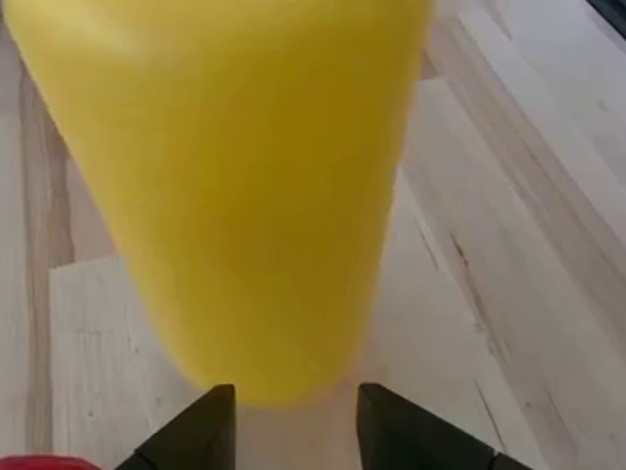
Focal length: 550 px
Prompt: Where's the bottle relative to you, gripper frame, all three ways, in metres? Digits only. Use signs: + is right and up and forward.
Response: (-0.013, +0.057, -0.003)

